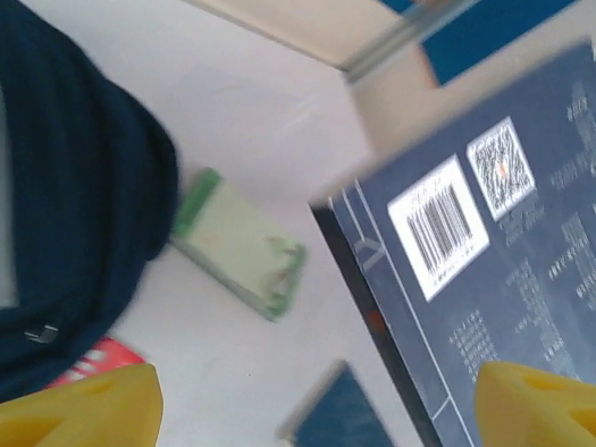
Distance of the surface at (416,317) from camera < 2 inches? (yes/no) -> no
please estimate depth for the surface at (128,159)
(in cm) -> 31.1 centimeters
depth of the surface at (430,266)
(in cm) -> 12.6 centimeters
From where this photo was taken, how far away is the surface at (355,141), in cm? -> 73.9 centimeters
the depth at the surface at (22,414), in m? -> 0.073 meters
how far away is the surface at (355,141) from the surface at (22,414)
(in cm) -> 70.1 centimeters
